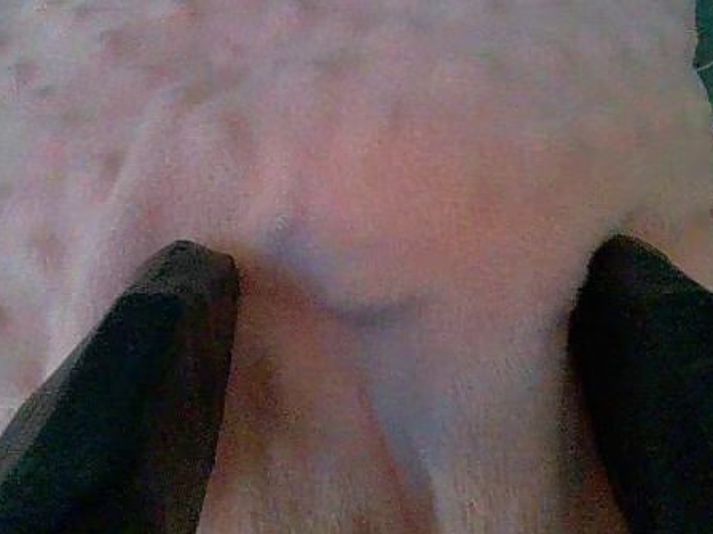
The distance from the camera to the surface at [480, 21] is 0.12 meters.
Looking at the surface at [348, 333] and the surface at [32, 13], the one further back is the surface at [32, 13].
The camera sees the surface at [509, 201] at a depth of 0.09 meters.
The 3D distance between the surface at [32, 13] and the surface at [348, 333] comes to 0.13 meters.
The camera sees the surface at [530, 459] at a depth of 0.08 meters.
